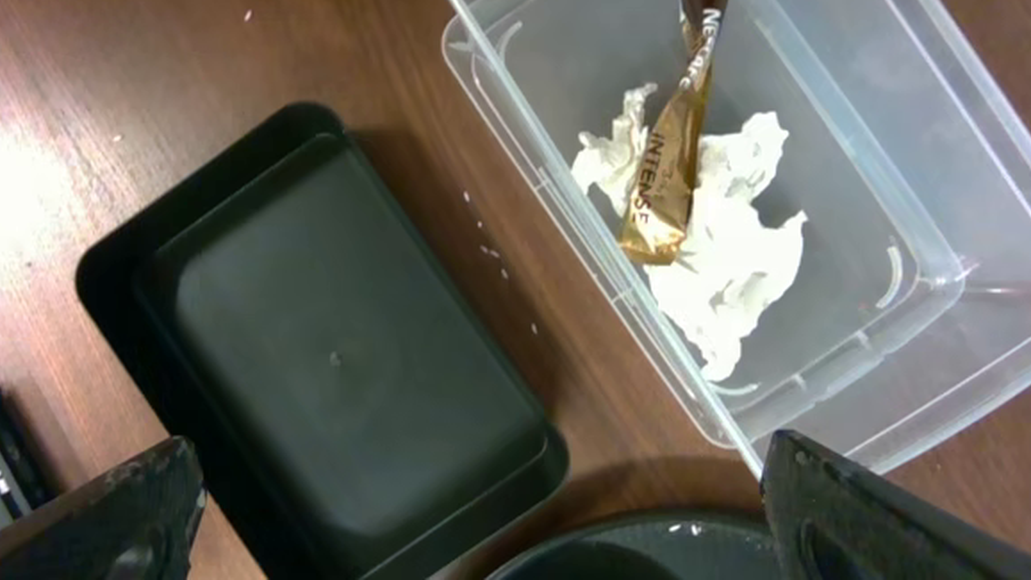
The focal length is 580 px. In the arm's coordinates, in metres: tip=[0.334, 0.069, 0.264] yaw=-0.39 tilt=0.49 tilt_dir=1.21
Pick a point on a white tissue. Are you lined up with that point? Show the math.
White tissue: pixel (730, 275)
Going straight down, the gripper lands at: (493, 329)
Gap right in the image ~ 0.139 m
Gap up in the image ~ 0.035 m
Image right, in the arm's axes = (cos(yaw), sin(yaw)) = (cos(-0.39), sin(-0.39)) = (0.925, -0.380)
Image up, in the arm's axes = (-sin(yaw), cos(yaw)) = (0.380, 0.925)
Move = gap right * image right + gap up * image up = 0.139 * (0.925, -0.380) + 0.035 * (0.380, 0.925) = (0.142, -0.020) m
Target = tip + move = (0.334, 0.069) + (0.142, -0.020) = (0.476, 0.049) m
Length of the move = sqrt(0.142**2 + (-0.020)**2) = 0.143 m
Lined up (within 0.02 m)? 0.143 >= 0.02, so no
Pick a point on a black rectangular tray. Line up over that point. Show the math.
Black rectangular tray: pixel (311, 356)
Going straight down, the gripper lands at: (493, 329)
Gap right in the image ~ -0.116 m
Gap up in the image ~ -0.020 m
Image right, in the arm's axes = (cos(yaw), sin(yaw)) = (cos(-0.39), sin(-0.39)) = (0.925, -0.380)
Image up, in the arm's axes = (-sin(yaw), cos(yaw)) = (0.380, 0.925)
Move = gap right * image right + gap up * image up = -0.116 * (0.925, -0.380) + (-0.020) * (0.380, 0.925) = (-0.115, 0.026) m
Target = tip + move = (0.334, 0.069) + (-0.115, 0.026) = (0.219, 0.095) m
Length of the move = sqrt((-0.115)**2 + 0.026**2) = 0.118 m
Lined up already (within 0.02 m)? 0.118 >= 0.02, so no
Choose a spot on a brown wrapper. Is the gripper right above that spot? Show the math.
Brown wrapper: pixel (659, 207)
Going straight down, the gripper lands at: (493, 329)
Gap right in the image ~ 0.094 m
Gap up in the image ~ 0.073 m
Image right, in the arm's axes = (cos(yaw), sin(yaw)) = (cos(-0.39), sin(-0.39)) = (0.925, -0.380)
Image up, in the arm's axes = (-sin(yaw), cos(yaw)) = (0.380, 0.925)
Move = gap right * image right + gap up * image up = 0.094 * (0.925, -0.380) + 0.073 * (0.380, 0.925) = (0.115, 0.032) m
Target = tip + move = (0.334, 0.069) + (0.115, 0.032) = (0.449, 0.101) m
Length of the move = sqrt(0.115**2 + 0.032**2) = 0.119 m
Lined up (within 0.02 m)? 0.119 >= 0.02, so no
